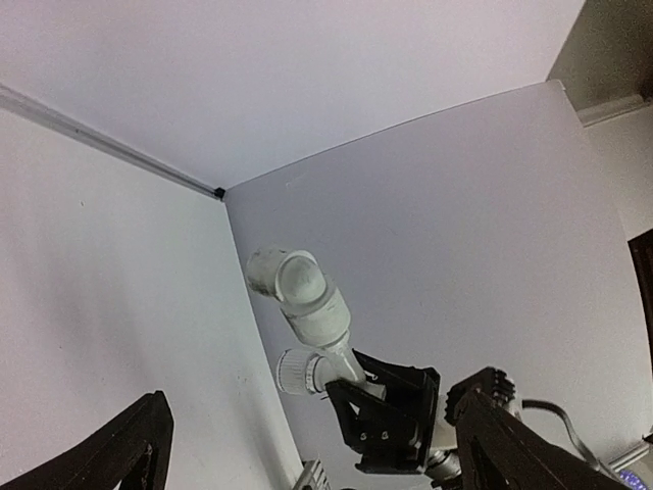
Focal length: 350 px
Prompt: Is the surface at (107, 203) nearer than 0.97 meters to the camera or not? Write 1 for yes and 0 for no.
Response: 1

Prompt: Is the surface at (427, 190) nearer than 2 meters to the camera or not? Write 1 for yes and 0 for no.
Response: 1

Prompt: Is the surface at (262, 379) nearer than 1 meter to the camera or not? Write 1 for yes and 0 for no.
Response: 1

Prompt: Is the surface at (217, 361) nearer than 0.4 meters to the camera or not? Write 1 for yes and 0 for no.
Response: 0

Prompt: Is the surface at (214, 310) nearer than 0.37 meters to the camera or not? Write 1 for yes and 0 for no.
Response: 0

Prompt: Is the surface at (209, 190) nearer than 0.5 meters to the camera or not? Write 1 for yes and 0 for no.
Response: 0

